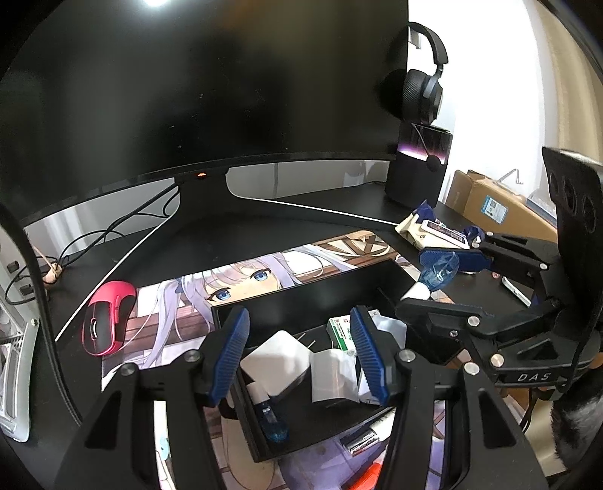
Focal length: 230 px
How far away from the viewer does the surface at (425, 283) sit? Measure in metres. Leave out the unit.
0.134
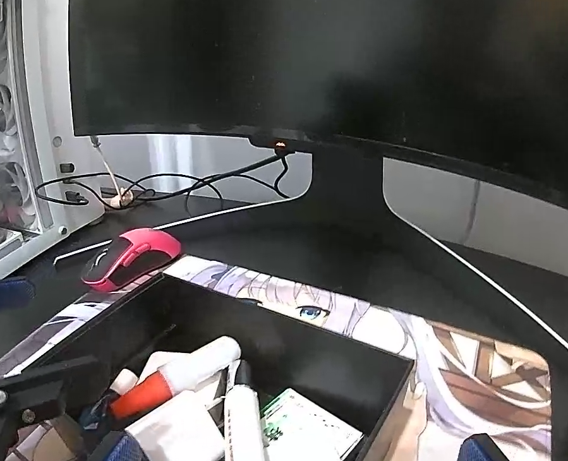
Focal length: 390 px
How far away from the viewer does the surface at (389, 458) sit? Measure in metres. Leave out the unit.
0.189
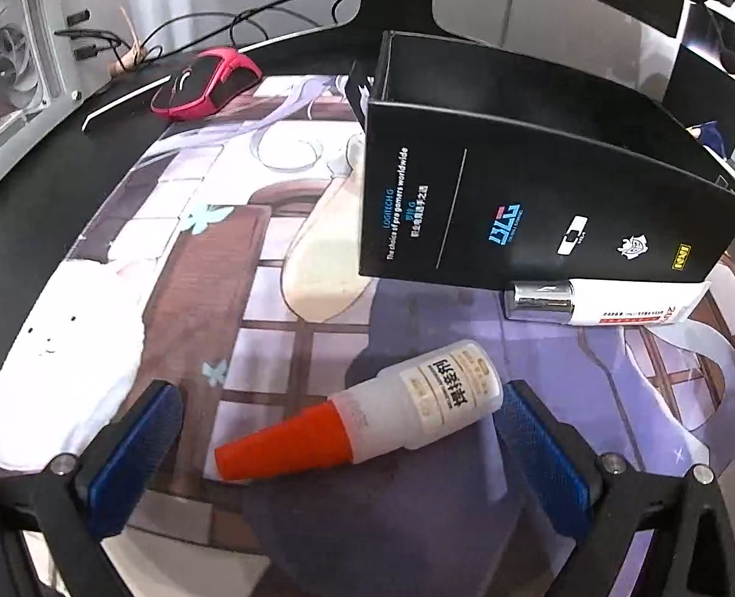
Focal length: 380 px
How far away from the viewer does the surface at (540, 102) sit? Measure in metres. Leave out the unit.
0.186
